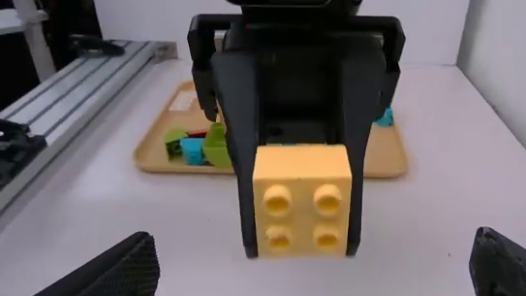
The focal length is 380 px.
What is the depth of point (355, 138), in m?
0.150
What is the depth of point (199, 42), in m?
0.177
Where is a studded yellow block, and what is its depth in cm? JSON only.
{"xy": [301, 181], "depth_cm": 11.8}
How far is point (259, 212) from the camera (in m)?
0.121
